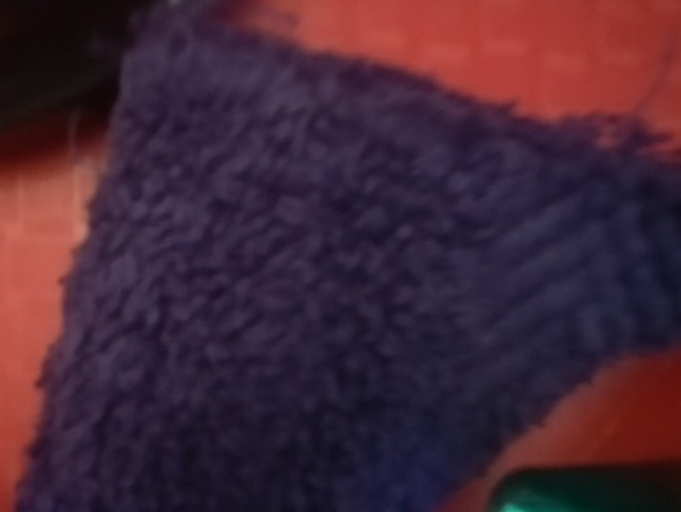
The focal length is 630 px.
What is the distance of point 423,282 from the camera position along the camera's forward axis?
0.222 ft

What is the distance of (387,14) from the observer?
0.09 m

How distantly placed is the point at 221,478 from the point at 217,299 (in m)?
0.02

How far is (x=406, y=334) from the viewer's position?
67 mm

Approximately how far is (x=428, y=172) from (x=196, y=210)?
0.083 ft

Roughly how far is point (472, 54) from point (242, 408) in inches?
2.21

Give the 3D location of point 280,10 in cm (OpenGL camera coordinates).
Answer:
(-0.8, 3.2, -8.5)

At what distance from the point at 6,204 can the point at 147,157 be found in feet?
0.07

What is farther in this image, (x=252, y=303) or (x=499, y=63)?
(x=499, y=63)

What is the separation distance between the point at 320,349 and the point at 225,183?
2.1 cm

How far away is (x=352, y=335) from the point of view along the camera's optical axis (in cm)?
6.7

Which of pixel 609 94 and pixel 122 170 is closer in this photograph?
pixel 122 170

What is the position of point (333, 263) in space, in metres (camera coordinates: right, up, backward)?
(-0.001, -0.001, -0.069)

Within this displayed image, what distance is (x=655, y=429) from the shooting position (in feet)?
0.27

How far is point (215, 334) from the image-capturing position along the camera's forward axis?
68mm

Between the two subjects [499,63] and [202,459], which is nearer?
[202,459]

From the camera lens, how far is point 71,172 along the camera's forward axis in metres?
0.08

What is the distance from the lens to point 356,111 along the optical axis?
72 millimetres

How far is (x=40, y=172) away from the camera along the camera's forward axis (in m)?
0.08

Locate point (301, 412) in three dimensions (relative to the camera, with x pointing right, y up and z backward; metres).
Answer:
(-0.004, -0.017, -0.067)

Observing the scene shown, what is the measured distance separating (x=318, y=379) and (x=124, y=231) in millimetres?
27
